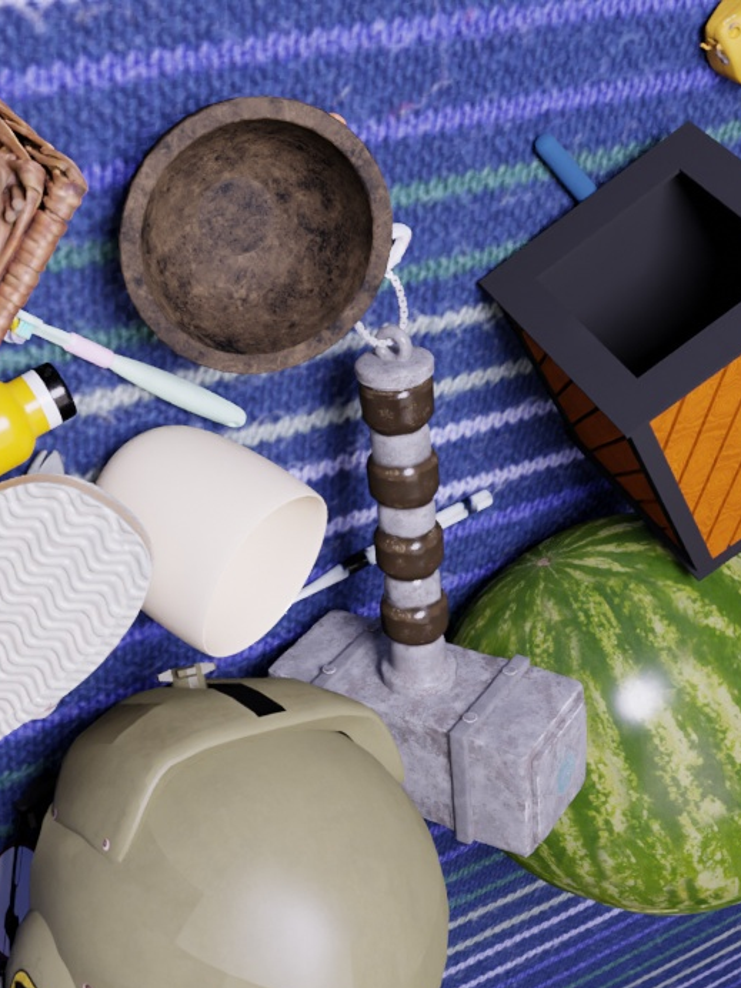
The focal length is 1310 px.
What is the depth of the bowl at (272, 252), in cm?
59.4
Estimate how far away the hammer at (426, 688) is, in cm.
71.2
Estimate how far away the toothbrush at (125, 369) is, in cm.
64.5
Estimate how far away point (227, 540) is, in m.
0.622
